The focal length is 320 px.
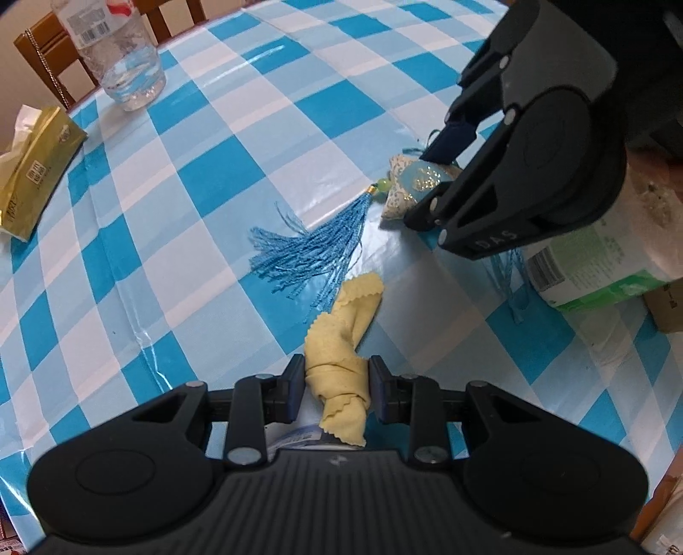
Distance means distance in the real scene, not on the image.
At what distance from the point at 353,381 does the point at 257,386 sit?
0.181 feet

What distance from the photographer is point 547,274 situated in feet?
0.561

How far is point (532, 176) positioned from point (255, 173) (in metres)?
0.190

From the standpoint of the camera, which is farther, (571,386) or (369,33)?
(369,33)

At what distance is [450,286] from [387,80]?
7.80 inches

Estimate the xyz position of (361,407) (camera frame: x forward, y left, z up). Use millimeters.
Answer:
(139, -11, -55)

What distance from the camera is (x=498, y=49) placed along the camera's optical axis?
108mm

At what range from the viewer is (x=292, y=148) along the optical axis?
0.732ft

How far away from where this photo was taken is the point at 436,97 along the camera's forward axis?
240 millimetres

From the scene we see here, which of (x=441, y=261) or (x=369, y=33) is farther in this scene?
(x=369, y=33)

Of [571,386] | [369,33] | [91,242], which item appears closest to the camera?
[571,386]

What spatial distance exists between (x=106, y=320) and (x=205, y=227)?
10.4cm

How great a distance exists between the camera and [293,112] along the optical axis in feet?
0.766

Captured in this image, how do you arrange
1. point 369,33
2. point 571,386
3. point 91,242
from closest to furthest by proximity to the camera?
point 571,386, point 91,242, point 369,33

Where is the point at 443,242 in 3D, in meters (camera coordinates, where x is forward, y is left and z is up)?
(0.126, -0.043, 0.018)

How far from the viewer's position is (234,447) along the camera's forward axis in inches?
2.49

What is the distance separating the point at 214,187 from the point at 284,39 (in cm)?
20.7

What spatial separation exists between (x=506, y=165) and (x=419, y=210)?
0.273 feet

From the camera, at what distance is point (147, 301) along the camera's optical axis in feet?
0.634

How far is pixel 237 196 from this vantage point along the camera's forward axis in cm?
21.3

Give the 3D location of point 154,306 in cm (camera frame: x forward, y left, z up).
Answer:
(19.2, 12.6, -1.3)

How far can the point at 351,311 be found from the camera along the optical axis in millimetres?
168
